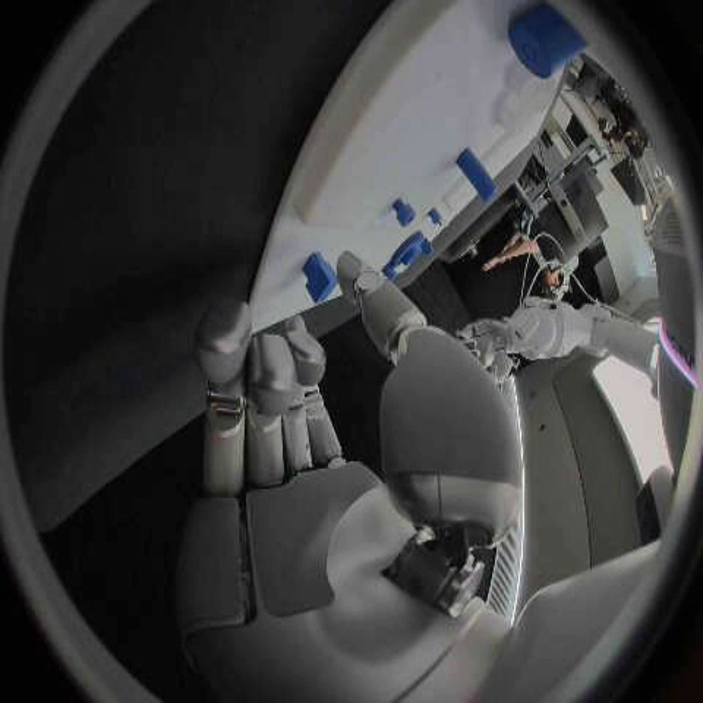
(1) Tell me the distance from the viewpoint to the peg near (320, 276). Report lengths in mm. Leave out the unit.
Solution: 137
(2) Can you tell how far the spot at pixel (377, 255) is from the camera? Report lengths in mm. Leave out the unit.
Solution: 237
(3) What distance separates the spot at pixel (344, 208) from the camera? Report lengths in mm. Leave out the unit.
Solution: 97
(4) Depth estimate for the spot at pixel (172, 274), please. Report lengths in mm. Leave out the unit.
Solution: 72
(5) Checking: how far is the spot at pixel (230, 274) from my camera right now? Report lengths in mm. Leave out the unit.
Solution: 105
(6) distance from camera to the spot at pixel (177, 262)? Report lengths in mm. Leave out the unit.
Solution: 70
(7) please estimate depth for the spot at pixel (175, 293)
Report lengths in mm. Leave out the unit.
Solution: 81
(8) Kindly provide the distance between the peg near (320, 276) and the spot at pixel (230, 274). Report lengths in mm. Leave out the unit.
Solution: 61
